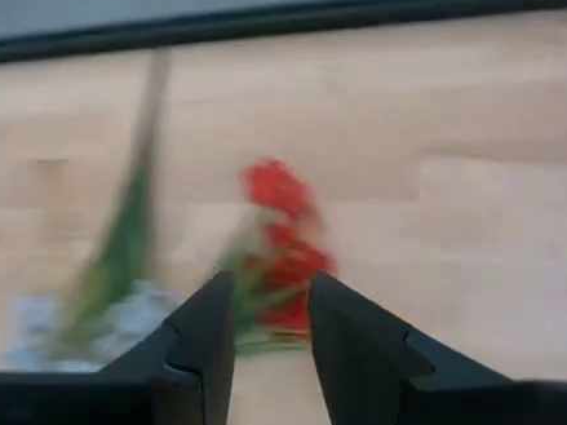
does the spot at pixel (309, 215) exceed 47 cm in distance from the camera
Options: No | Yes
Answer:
No
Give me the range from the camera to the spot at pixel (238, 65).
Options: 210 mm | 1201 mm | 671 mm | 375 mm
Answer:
375 mm
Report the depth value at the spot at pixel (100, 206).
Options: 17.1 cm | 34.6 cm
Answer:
34.6 cm
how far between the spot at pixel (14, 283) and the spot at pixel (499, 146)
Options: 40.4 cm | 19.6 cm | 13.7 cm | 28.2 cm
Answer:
40.4 cm
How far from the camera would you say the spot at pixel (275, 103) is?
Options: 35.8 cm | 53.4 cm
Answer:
35.8 cm
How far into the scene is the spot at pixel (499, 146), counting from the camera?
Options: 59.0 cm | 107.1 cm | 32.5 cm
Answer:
32.5 cm
